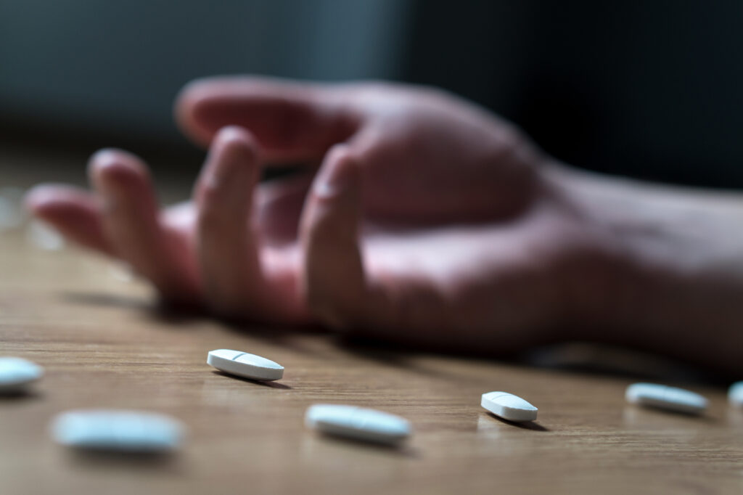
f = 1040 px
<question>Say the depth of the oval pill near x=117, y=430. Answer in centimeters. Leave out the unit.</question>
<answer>13.7</answer>
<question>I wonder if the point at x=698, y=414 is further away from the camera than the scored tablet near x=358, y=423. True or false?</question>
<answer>True</answer>
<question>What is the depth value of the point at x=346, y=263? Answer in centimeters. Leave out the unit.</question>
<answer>22.5</answer>
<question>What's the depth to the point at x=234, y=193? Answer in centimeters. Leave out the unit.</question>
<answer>23.0</answer>
